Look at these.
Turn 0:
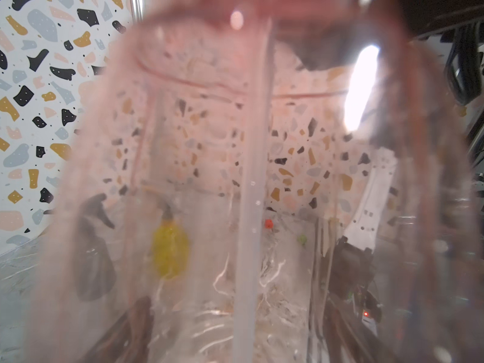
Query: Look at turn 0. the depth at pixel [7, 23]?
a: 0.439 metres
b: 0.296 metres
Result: a
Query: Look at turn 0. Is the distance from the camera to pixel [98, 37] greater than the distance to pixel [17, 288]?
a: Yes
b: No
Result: a
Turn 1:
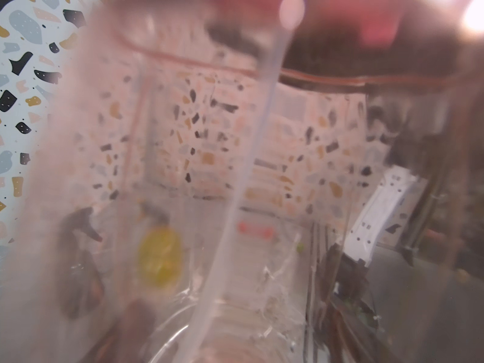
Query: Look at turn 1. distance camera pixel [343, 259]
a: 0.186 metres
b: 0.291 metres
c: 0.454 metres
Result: c
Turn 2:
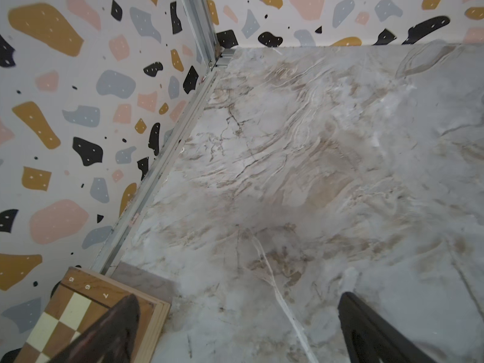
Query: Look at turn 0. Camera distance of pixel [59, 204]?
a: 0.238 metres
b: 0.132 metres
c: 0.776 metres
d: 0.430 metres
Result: d
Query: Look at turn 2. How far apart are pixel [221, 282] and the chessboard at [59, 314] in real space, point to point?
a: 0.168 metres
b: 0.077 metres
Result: a
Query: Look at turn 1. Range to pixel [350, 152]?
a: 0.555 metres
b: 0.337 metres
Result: a
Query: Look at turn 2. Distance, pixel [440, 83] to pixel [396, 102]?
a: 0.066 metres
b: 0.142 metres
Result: a
